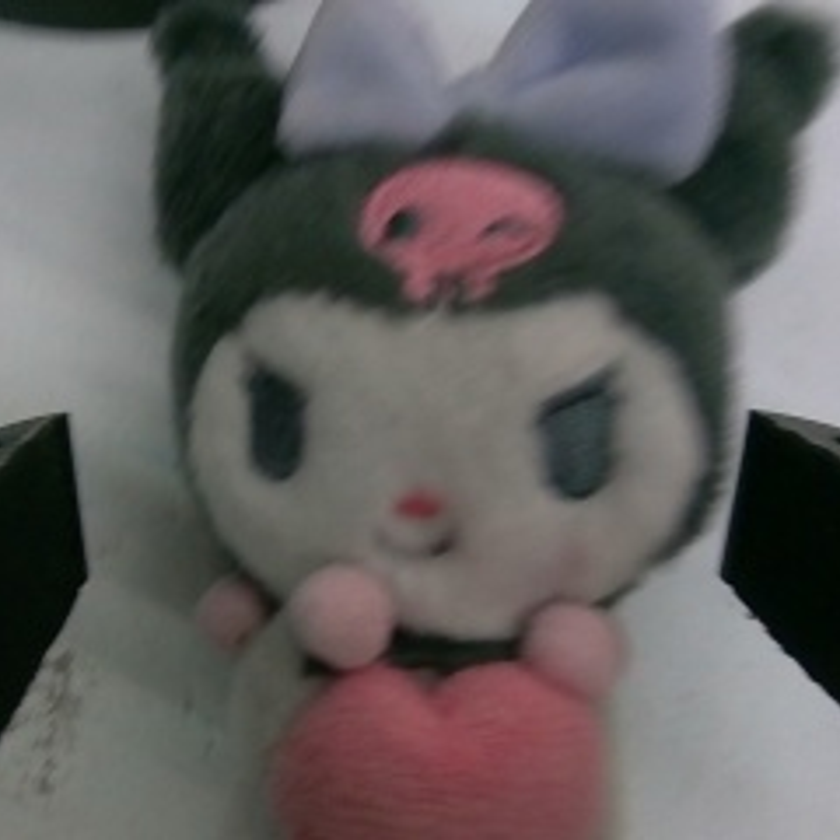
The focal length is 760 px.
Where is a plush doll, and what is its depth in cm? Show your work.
Location: (463, 246)
Edge pixels: (180, 420), (726, 420)
Span in the image = 726 - 180 = 546 px
Real span ≈ 5.5 cm
Distance from the camera = focal length * real span / span in the image = 760 * 5.5 / 546 = 7.7 cm
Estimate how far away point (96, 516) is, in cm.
12.0
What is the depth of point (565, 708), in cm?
6.8
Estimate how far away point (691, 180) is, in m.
0.090
